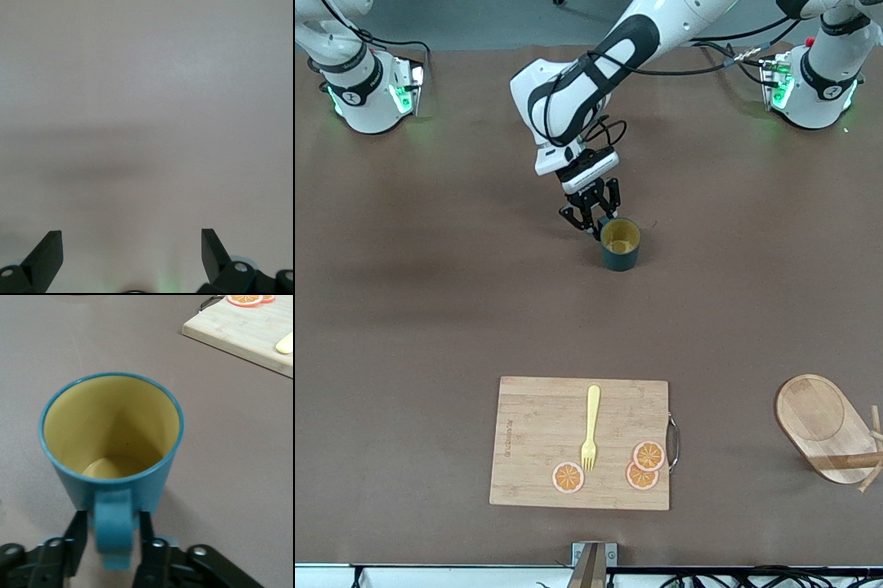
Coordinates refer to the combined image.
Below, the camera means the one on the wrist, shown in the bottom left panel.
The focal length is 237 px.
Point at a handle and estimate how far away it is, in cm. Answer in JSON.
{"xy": [112, 520], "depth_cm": 10.7}
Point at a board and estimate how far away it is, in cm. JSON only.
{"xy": [248, 331], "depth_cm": 35.0}
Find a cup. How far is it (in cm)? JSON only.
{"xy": [113, 428], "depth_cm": 18.9}
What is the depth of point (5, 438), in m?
0.245
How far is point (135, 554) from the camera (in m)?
0.179
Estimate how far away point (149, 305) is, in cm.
43.6
